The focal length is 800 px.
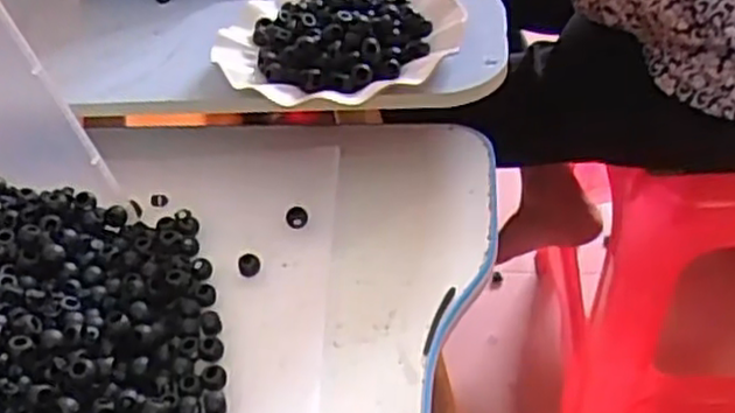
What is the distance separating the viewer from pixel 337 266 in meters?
0.554

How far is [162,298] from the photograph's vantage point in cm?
52.2

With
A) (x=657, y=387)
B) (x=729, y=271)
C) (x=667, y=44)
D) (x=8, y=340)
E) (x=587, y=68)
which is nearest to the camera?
(x=8, y=340)

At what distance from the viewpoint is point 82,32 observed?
678mm

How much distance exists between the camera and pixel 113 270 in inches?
21.05

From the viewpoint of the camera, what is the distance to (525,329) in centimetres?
135.1

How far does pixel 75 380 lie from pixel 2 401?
1.51 inches

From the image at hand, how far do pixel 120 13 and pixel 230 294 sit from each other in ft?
1.060

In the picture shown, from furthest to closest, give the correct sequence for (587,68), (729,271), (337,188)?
(729,271), (587,68), (337,188)

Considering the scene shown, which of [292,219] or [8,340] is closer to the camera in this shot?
[8,340]

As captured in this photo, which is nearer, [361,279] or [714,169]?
[361,279]

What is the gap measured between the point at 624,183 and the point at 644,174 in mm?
22

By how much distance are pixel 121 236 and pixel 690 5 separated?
480 mm

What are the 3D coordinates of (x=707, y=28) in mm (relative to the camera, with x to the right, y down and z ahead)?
(278, -146, 661)

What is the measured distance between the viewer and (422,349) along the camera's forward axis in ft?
1.673

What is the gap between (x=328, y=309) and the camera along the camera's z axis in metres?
0.533

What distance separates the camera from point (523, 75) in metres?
0.836

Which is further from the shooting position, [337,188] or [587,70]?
[587,70]

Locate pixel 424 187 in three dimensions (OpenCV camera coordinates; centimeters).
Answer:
(4.2, -1.5, 60.5)

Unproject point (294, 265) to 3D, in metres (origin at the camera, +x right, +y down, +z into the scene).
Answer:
(-0.051, 0.040, 0.555)

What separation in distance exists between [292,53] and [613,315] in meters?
0.553

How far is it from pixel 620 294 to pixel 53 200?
638 millimetres

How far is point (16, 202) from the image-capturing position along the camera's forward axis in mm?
543
